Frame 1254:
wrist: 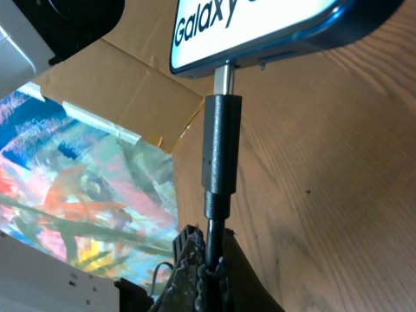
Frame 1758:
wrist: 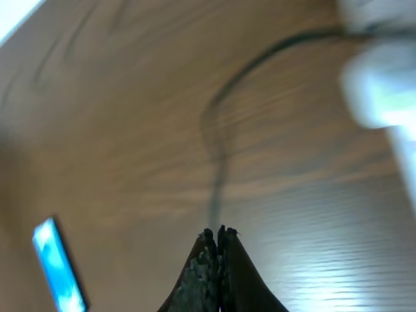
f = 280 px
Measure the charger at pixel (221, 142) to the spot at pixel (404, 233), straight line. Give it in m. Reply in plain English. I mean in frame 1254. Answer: The segment joining the charger at pixel (221, 142) and the spot at pixel (404, 233) has a length of 0.265 m.
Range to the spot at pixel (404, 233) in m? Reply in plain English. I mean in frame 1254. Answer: Judging by eye, the spot at pixel (404, 233) is 0.260 m from the camera.
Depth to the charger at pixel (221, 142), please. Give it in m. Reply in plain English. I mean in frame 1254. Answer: The depth at the charger at pixel (221, 142) is 0.078 m.
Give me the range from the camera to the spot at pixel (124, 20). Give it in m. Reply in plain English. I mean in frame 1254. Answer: Looking through the camera, the spot at pixel (124, 20) is about 0.660 m away.
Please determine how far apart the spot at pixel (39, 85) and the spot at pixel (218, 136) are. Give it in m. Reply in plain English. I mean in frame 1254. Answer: The direct distance between the spot at pixel (39, 85) and the spot at pixel (218, 136) works out to 0.792 m.
